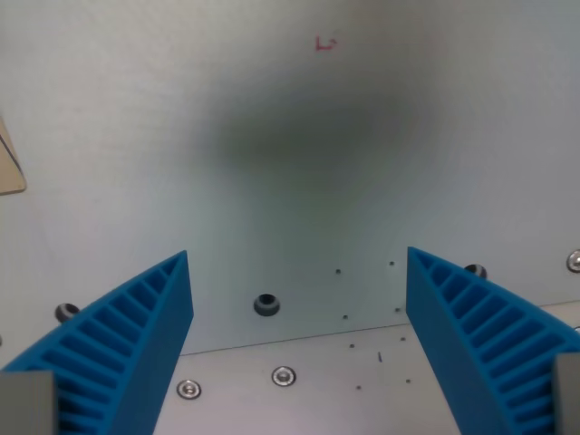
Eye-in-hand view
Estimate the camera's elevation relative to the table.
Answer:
Around 0.327 meters.
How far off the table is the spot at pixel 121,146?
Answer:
Around 0.000 meters.
